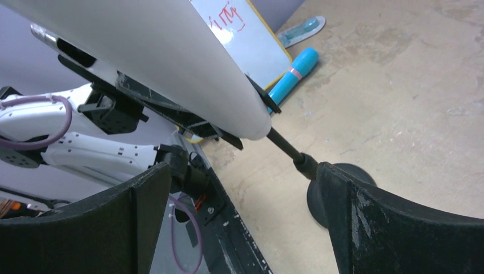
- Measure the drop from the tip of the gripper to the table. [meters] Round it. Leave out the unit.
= 0.29
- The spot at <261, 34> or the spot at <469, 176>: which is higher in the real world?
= spot at <261, 34>
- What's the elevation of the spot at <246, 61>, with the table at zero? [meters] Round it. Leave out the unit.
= 0.09
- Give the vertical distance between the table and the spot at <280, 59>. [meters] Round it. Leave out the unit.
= 0.05
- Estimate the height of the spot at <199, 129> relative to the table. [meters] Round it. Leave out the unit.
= 0.26
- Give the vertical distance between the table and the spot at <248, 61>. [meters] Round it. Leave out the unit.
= 0.09
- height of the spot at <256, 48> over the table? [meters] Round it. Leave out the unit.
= 0.10
